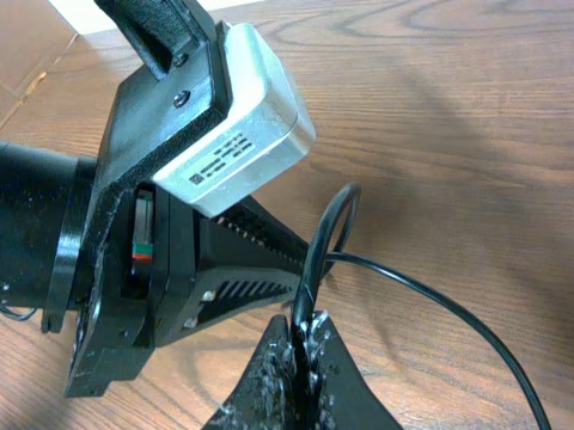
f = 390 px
Tell me which of point (x=474, y=348) and point (x=561, y=102) is more distant from the lens. Tell me briefly.
Answer: Point (x=561, y=102), it's more distant.
between point (x=196, y=93) and point (x=457, y=20) which is further from camera
Tell me briefly.
Answer: point (x=457, y=20)
How far is point (x=211, y=98) from where the picture was taken? Tell me briefly.
Answer: Its depth is about 3.5 inches.
Which is the more faraway one, point (x=411, y=163) or point (x=182, y=93)? Tell me briefly.
Answer: Point (x=411, y=163), I'd say.
